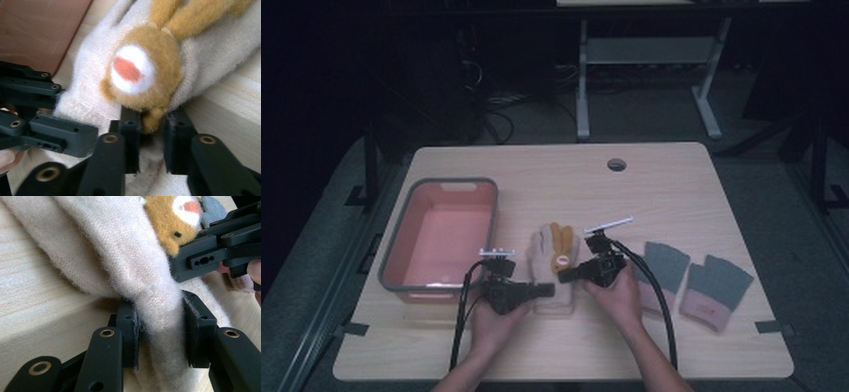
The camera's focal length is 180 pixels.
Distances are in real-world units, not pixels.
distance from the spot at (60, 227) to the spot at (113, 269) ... 1.2 inches.
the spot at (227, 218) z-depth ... 5.7 inches.
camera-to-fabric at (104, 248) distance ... 2.9 inches.
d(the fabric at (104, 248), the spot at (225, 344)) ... 2.3 inches.
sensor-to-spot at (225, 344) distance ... 2.3 inches.
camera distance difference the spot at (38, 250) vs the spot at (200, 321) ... 1.2 inches.
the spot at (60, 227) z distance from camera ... 3.1 inches.
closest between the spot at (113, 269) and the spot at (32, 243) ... The spot at (113, 269).
